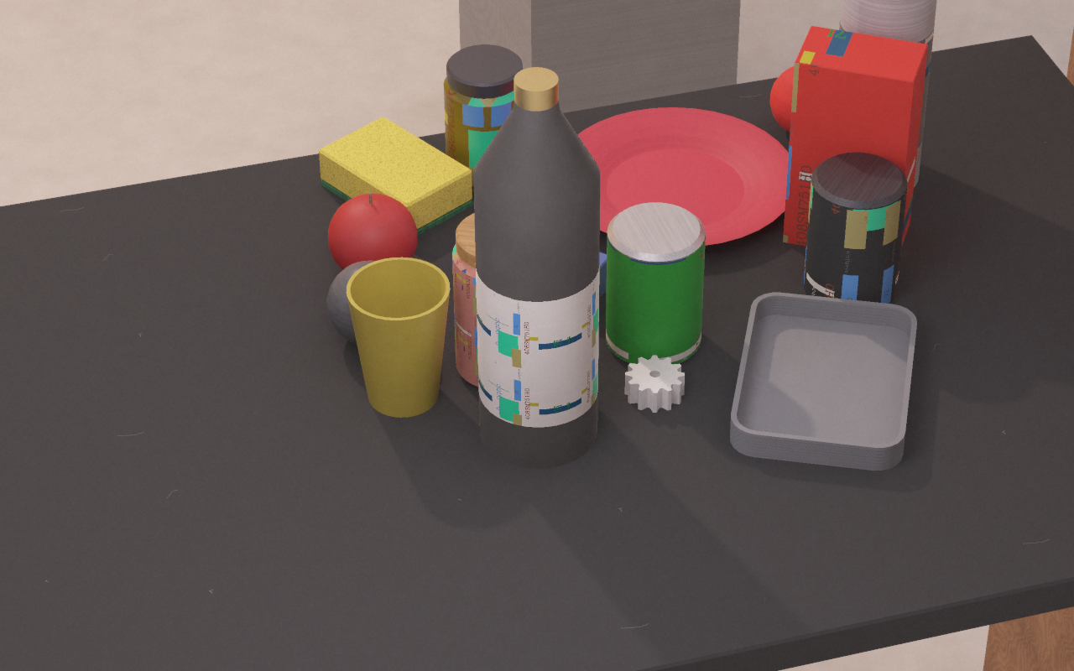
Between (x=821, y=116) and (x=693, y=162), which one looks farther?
(x=693, y=162)

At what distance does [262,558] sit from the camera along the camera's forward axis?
1872 millimetres

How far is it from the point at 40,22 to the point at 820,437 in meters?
2.363

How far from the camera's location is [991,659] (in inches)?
115.05

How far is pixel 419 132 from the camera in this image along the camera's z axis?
3809mm

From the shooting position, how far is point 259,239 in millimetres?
2169

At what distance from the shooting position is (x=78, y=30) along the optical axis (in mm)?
4029

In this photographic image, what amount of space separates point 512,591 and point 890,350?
391 millimetres

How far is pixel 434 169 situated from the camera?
2.182 m

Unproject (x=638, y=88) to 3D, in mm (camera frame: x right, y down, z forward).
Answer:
(135, -330, 3541)

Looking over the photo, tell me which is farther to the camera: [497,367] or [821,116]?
[821,116]

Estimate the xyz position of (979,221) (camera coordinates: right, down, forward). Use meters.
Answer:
(0.365, -0.094, 2.183)

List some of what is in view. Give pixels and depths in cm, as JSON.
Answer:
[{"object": "can", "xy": [855, 228], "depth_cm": 202.9}, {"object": "jar", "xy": [477, 99], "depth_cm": 216.5}]

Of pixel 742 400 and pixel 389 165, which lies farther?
pixel 389 165

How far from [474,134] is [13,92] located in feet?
6.130

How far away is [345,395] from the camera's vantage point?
2.012 metres

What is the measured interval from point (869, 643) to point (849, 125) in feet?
1.469

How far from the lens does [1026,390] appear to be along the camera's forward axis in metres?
2.012
